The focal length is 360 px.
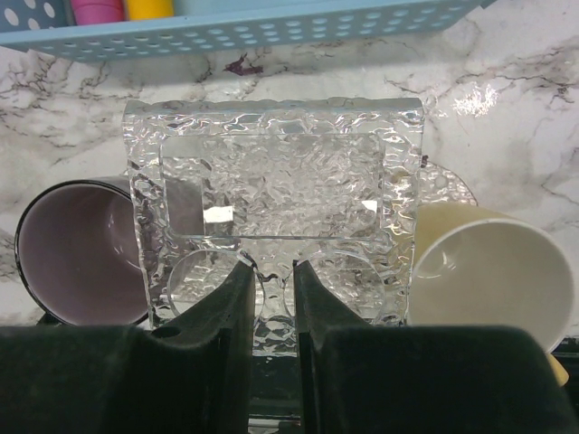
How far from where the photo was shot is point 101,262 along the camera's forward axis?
0.25 metres

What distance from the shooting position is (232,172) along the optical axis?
0.437 feet

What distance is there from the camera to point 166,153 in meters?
0.13

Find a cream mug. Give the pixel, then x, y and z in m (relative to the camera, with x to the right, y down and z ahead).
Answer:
(488, 272), at (0.127, 0.034, 0.227)

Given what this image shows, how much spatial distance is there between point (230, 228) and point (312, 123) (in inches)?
2.02

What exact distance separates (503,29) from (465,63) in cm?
3.2

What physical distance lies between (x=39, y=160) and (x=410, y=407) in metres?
0.33

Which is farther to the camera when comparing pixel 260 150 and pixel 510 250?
pixel 510 250

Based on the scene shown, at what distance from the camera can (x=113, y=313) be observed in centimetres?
21.4

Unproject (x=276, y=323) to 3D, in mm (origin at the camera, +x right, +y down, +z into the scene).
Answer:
(-7, 44, 150)

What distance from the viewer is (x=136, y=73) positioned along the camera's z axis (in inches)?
10.27

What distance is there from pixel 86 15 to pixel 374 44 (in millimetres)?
189

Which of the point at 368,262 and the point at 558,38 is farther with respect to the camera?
the point at 558,38

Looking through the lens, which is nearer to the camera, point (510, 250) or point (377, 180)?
point (377, 180)

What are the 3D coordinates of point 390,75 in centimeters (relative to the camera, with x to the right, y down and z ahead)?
(6.9, -10.2, 24.9)

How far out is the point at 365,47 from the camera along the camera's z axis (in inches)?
9.72

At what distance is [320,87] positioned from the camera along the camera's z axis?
254 mm

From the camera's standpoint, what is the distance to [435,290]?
0.876 feet
